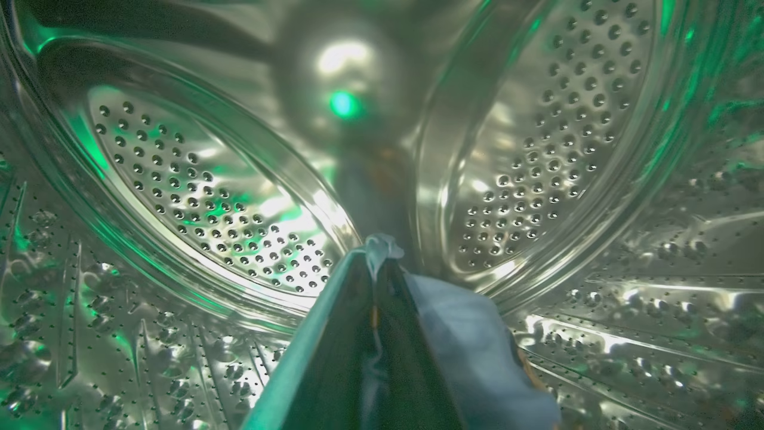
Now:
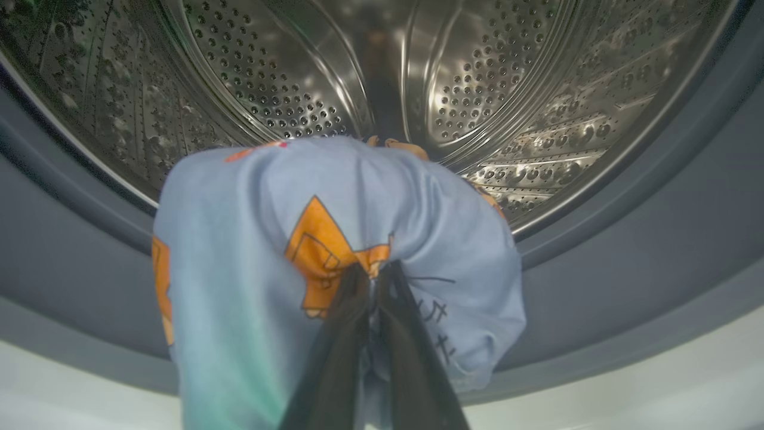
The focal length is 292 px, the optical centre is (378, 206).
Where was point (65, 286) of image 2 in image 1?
out of view
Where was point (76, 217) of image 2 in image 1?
out of view
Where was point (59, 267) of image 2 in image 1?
out of view
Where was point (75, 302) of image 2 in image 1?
out of view
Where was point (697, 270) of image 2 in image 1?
out of view
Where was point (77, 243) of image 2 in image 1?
out of view
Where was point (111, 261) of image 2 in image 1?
out of view
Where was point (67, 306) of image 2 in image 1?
out of view
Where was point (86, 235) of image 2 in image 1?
out of view
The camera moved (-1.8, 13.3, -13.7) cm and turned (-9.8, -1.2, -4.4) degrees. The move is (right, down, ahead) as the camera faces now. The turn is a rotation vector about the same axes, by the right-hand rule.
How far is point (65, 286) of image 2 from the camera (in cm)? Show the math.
In image 1: out of view, so can't triangulate
Estimated depth ≈ 10.4 cm
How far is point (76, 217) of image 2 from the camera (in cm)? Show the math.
In image 1: out of view, so can't triangulate
Estimated depth ≈ 12.3 cm
